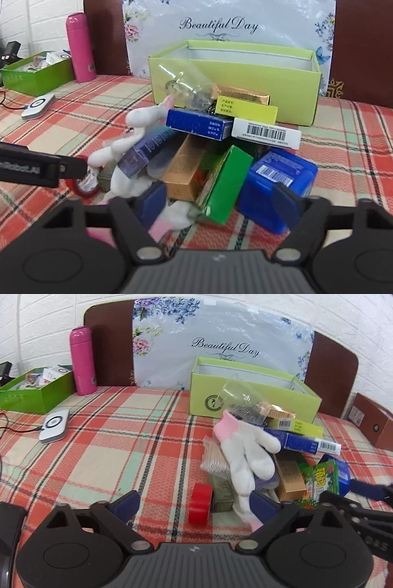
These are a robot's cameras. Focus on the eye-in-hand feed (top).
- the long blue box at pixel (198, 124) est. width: 2 centimetres.
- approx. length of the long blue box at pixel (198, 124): 6 centimetres.
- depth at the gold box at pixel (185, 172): 21 centimetres.
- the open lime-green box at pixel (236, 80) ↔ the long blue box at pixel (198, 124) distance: 15 centimetres.
